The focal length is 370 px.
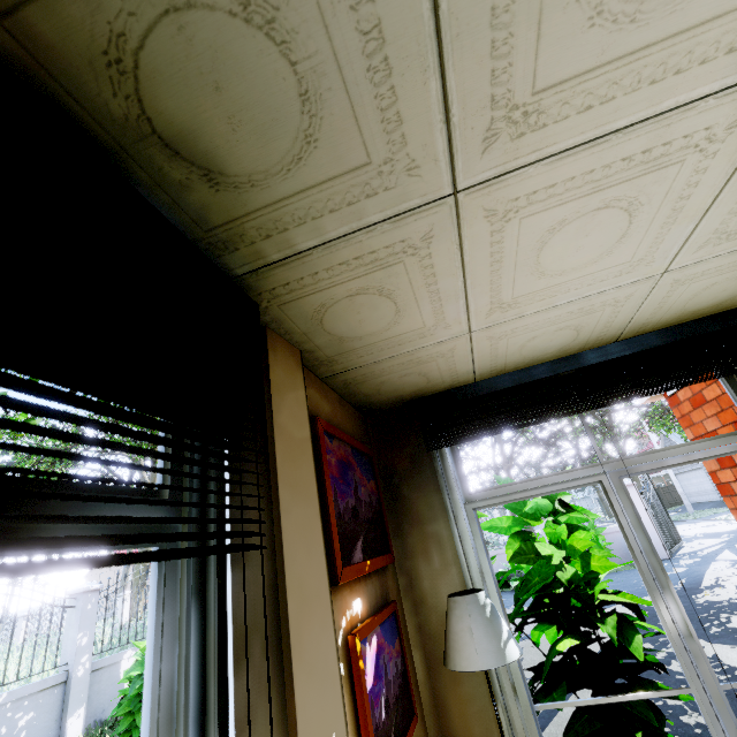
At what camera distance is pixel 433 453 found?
2.79m

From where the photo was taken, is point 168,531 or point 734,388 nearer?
point 168,531

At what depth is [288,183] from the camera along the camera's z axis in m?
1.06

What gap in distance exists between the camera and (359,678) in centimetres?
149

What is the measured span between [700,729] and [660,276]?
15.5 feet

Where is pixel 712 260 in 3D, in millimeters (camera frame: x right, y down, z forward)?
(1744, -546, 1870)

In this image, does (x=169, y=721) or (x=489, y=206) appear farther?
(x=489, y=206)

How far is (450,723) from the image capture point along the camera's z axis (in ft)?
7.23

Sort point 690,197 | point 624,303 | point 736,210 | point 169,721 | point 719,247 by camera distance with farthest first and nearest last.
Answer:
point 624,303 > point 719,247 > point 736,210 > point 690,197 > point 169,721

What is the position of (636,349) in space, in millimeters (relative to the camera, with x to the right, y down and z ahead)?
(1855, -132, 2553)

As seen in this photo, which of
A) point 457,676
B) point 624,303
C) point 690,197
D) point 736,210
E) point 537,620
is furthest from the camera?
point 537,620

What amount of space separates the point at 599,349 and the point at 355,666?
2441 millimetres

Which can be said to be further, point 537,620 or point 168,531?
point 537,620

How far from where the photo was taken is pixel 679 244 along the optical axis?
1.69 metres

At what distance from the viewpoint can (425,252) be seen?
142 centimetres

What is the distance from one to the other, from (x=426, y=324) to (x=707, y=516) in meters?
31.0

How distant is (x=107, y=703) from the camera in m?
7.17

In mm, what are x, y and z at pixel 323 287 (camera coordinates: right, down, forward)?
(-184, -328, 1490)

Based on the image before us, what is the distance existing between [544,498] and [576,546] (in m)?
1.13

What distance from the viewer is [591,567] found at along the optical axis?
2.75 meters

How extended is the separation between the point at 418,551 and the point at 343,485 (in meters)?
1.04

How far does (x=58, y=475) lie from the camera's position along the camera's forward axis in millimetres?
560

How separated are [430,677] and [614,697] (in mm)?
1027
